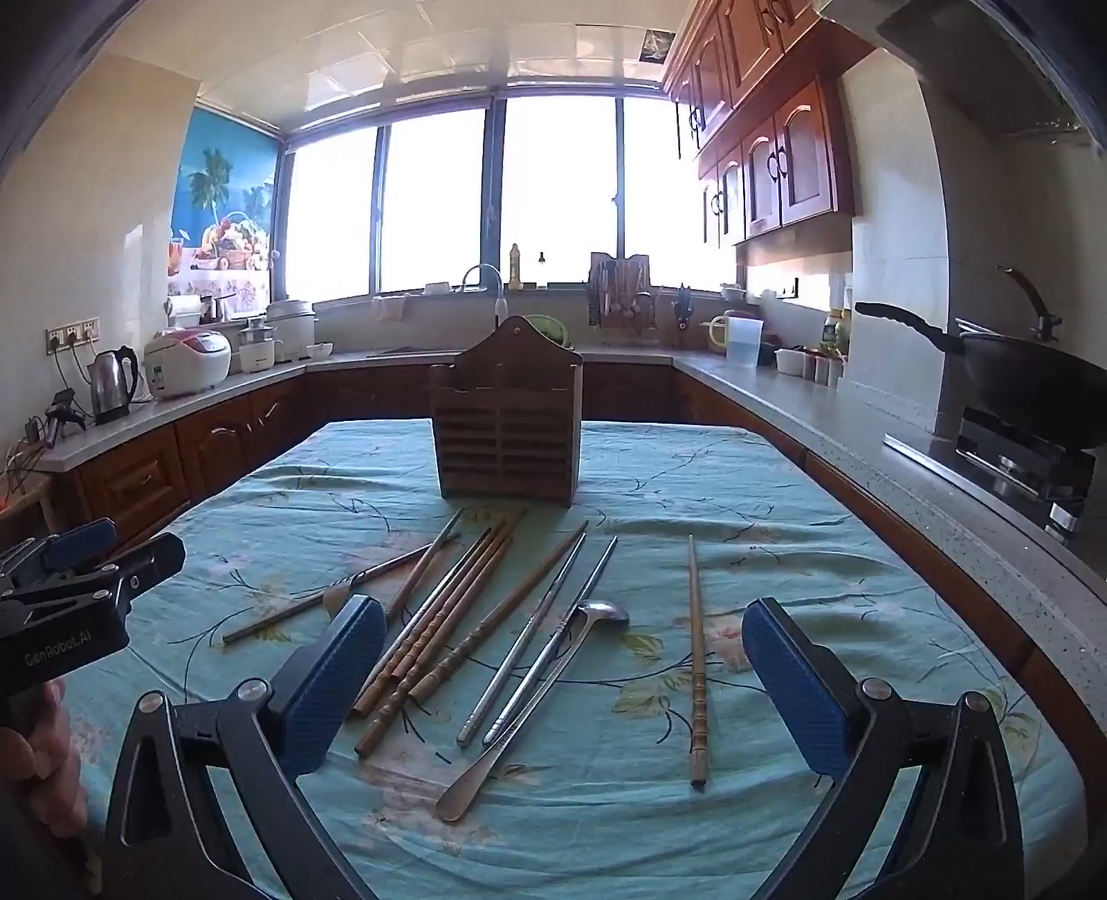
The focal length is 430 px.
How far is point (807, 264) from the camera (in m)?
1.250
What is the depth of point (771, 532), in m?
0.316
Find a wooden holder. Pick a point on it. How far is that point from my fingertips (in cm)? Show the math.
Where the fingertips would meet: pixel (566, 592), depth ~ 12.9 cm
Wooden holder: pixel (505, 408), depth ~ 34.8 cm
Ahead = object depth - fingertip depth = 34.8 - 12.9 = 21.9 cm
Right of the fingertips ~ -4.8 cm
Down from the fingertips ~ -9.1 cm
Straight-line distance = sqrt(ahead**2 + right**2 + down**2) = sqrt(21.9**2 + (-4.8)**2 + (-9.1)**2) = 24.2 cm
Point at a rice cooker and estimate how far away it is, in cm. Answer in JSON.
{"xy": [294, 317], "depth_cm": 139.1}
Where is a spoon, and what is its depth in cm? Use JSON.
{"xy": [459, 795], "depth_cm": 12.6}
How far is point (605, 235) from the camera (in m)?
1.787
